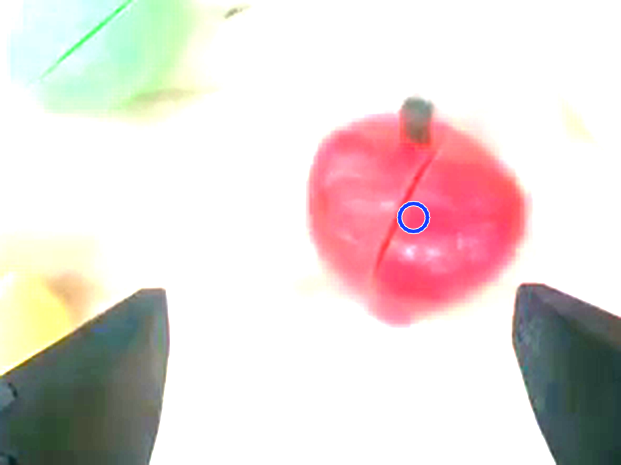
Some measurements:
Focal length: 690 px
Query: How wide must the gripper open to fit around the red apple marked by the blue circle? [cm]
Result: 5.8
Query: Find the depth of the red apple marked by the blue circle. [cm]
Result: 16.9
